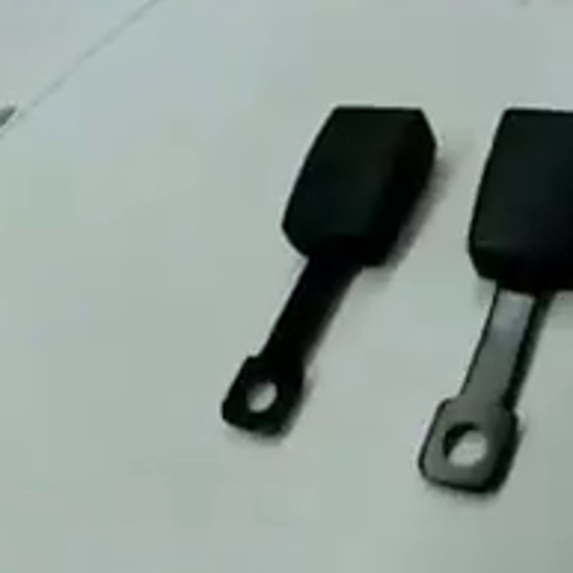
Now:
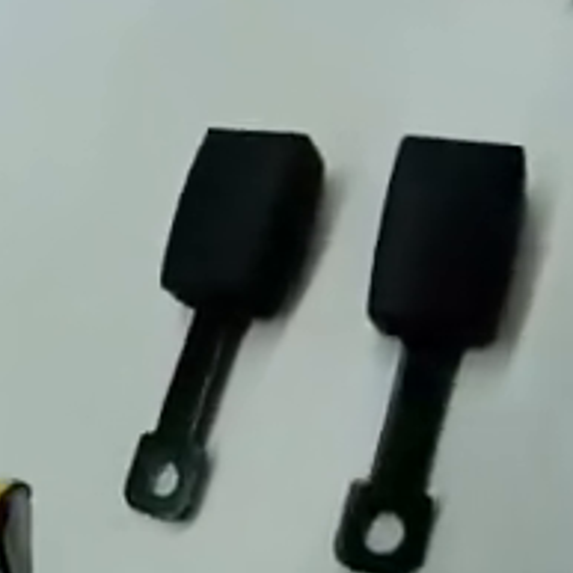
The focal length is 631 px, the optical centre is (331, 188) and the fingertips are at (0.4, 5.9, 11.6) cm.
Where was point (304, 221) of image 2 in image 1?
[415, 186]
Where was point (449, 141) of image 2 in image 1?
[546, 111]
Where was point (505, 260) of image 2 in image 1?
out of view
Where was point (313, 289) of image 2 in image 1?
[419, 241]
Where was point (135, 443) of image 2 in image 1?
[238, 366]
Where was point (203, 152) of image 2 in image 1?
[328, 125]
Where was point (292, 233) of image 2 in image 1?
[403, 196]
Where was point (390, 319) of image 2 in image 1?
[486, 256]
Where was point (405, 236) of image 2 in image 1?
[503, 190]
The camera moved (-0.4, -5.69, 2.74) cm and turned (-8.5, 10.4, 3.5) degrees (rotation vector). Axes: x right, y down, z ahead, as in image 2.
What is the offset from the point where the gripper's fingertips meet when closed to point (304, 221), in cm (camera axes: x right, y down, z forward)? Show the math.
Same point in image 1: (415, 186)
Lens distortion: small
With the camera's turn undone = (415, 186) rotated by (8.5, -10.4, -3.5) degrees = (297, 90)
Disparity in y = 90 - 221 = -131 px
Pixels from centre = 90 - 188 = -98 px
Depth = (focal length × move down - pixels from centre × move ahead) / disparity = (631 × (-5.69) - (-98) × 2.74) / (-131) = (-3590.39 - (-268.52)) / (-131) = -3321.87 / (-131) = 25.4 cm
Right of the camera = (x - centre x) × depth / focal length = (304 - 331) × 25.4 / 631 = -1.1 cm
Down from the camera = (y - centre y) × depth / focal length = (221 - 188) × 25.4 / 631 = 1.3 cm
From the fingertips = (right, down, depth) - fingertips = (-1.1, 1.3, 25.4) - (0.4, 5.9, 11.6) = (-1.5, -4.6, 13.8) cm
Is that point where the fingertips would close? no
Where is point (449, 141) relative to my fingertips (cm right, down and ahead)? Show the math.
Same point in image 1: (546, 111)
Lens distortion: small
With the camera's turn undone = (546, 111) rotated by (8.5, -10.4, -3.5) degrees = (421, 9)
Disparity in y = 9 - 141 = -132 px
Pixels from centre = 9 - 188 = -179 px
Depth = (focal length × move down - pixels from centre × move ahead) / disparity = (631 × (-5.69) - (-179) × 2.74) / (-132) = (-3590.39 - (-490.46)) / (-132) = -3099.93 / (-132) = 23.5 cm
Right of the camera = (x - centre x) × depth / focal length = (449 - 331) × 23.5 / 631 = 4.4 cm
Down from the camera = (y - centre y) × depth / focal length = (141 - 188) × 23.5 / 631 = -1.8 cm
From the fingertips = (right, down, depth) - fingertips = (4.4, -1.8, 23.5) - (0.4, 5.9, 11.6) = (4.0, -7.7, 11.9) cm
Is that point where the fingertips would close? no
